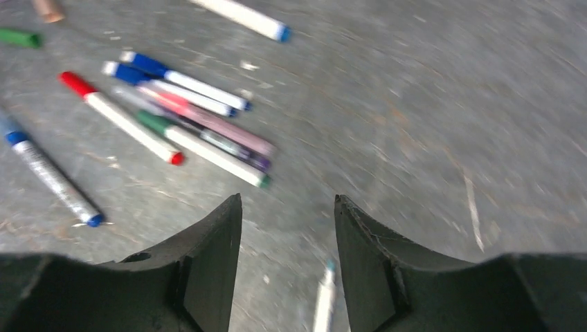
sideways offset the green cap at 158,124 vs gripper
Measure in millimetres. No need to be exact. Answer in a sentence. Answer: It comes to 109 mm left.
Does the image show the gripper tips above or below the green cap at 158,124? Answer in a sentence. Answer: In the image, the gripper tips are below the green cap at 158,124.
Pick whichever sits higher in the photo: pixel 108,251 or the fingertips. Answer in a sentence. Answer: The fingertips are higher in the photo.
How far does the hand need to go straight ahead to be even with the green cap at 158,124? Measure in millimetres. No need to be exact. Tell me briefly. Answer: 101 mm from the fingertips.
